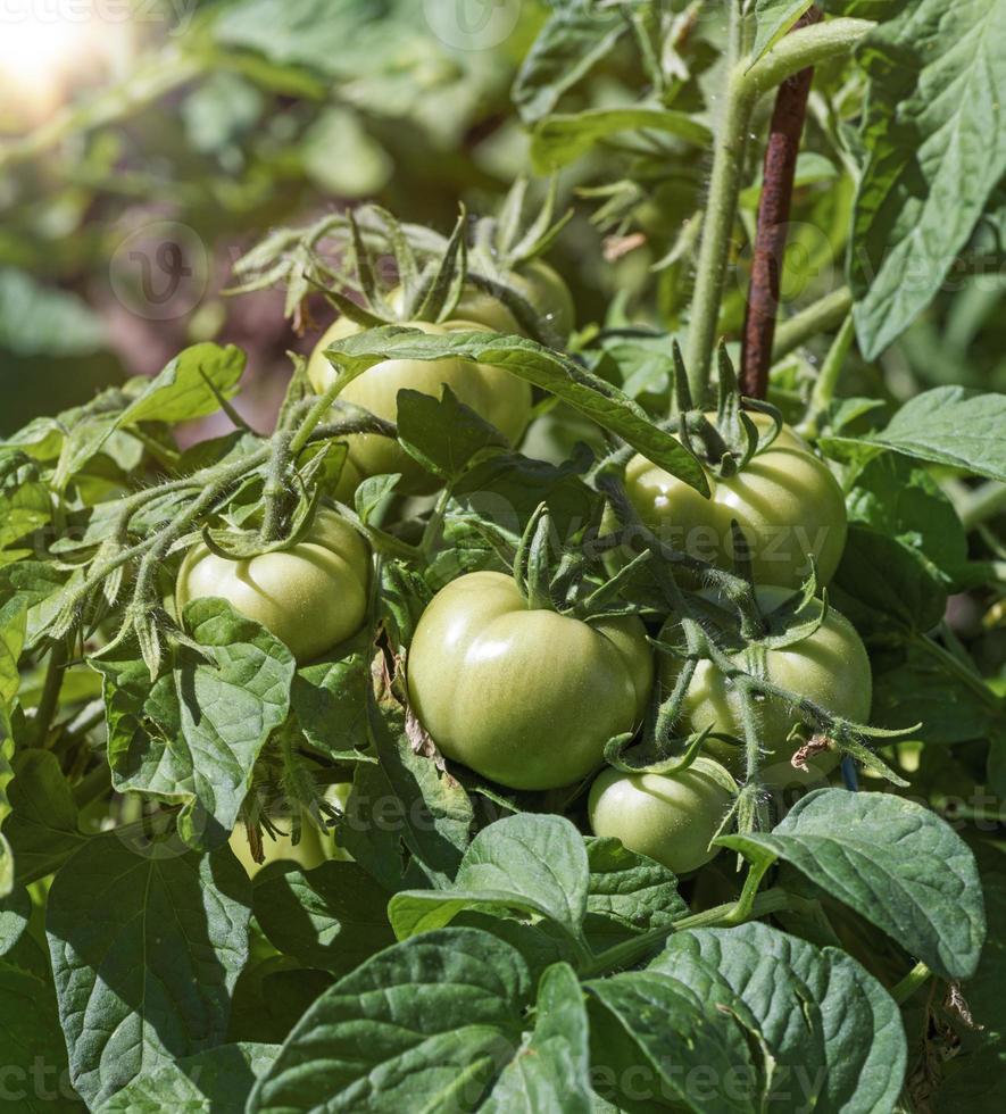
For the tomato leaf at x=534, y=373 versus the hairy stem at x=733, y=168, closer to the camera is the tomato leaf.
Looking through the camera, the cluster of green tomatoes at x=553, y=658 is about 0.527 m away.
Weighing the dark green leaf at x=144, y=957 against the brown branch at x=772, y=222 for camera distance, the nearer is the dark green leaf.
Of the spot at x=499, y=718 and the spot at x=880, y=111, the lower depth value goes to the spot at x=499, y=718.
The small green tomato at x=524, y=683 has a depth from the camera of 0.526 m.
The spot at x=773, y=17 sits 0.563 m from the camera.
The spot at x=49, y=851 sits 0.576 m from the camera.
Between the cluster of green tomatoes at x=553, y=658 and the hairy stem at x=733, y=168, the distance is 0.199 m.
